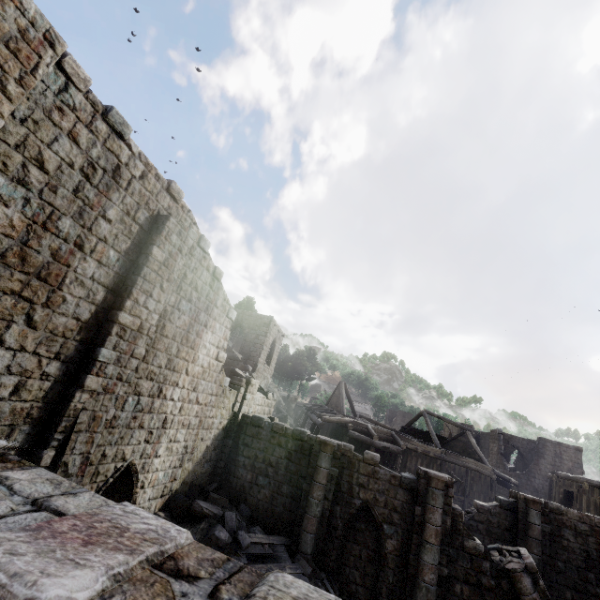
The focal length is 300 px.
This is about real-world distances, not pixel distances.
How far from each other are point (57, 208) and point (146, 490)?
9255mm

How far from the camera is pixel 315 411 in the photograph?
28844 mm

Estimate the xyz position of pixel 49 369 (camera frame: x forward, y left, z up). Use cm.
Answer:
(662, 554, -154)

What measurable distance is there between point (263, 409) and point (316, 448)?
611 centimetres

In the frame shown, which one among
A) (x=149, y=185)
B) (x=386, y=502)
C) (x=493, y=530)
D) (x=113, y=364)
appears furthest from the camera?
(x=493, y=530)

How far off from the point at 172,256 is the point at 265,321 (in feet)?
67.3

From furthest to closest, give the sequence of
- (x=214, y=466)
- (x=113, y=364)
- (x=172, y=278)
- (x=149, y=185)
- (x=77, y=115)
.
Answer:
1. (x=214, y=466)
2. (x=172, y=278)
3. (x=149, y=185)
4. (x=113, y=364)
5. (x=77, y=115)

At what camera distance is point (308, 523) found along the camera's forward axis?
1251 centimetres

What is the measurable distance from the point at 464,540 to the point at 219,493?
10.3 m

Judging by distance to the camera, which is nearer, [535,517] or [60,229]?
[60,229]

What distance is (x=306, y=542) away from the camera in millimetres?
12258

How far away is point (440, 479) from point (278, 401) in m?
39.3

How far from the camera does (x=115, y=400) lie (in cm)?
798

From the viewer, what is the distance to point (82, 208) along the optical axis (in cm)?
673

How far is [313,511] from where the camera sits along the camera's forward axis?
12656 mm

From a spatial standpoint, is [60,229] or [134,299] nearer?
[60,229]

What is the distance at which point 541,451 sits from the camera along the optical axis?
3105cm

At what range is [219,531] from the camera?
10.8m

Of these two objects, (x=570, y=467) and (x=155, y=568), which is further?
(x=570, y=467)

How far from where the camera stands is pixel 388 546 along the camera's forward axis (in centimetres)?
1208

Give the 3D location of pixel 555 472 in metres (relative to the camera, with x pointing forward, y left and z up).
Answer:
(22.70, -19.33, -13.09)

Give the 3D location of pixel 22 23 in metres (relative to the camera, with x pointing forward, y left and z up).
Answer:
(5.00, 4.62, 4.61)

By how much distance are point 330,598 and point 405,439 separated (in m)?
28.7
